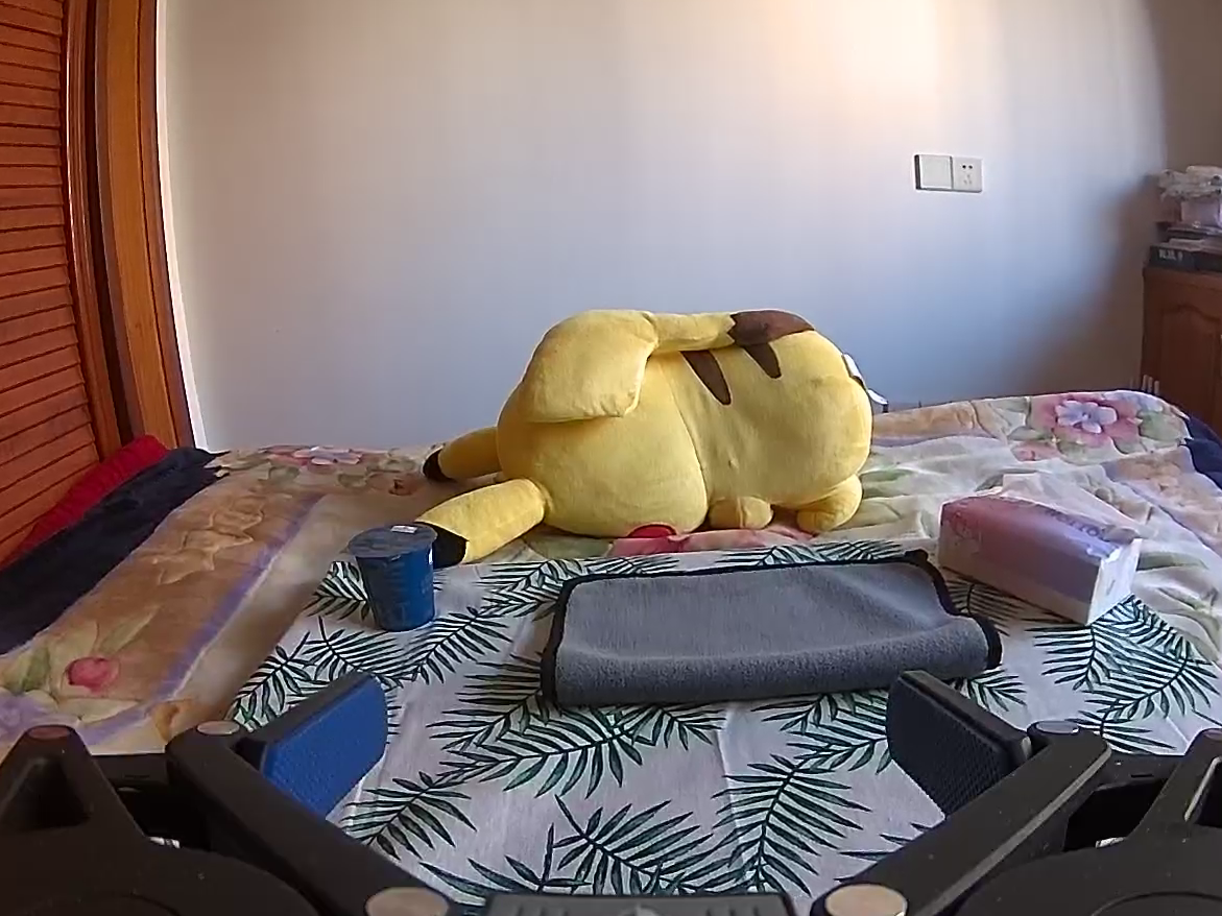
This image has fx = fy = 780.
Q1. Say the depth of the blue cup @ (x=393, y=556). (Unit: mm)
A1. Roughly 552 mm

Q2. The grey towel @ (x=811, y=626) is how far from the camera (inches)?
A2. Roughly 21.1 in

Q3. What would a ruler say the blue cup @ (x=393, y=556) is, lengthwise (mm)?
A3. Roughly 81 mm

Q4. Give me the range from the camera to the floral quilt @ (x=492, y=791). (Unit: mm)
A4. Roughly 385 mm

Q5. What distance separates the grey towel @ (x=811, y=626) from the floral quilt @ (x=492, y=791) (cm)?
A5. Roughly 25.7 cm

